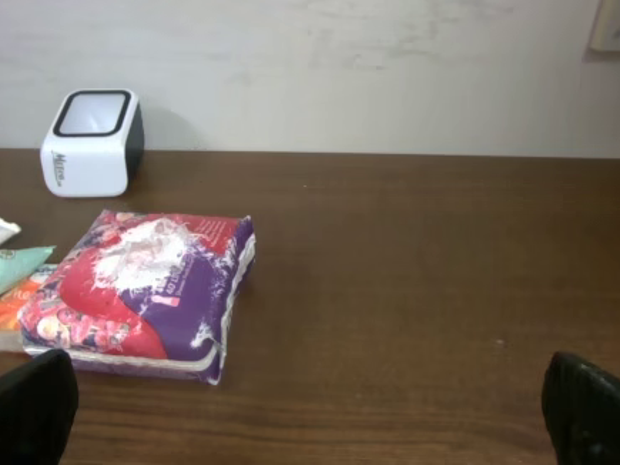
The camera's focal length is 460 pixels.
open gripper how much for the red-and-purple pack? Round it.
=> 12 centimeters
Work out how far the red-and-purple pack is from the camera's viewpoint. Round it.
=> 27 centimeters
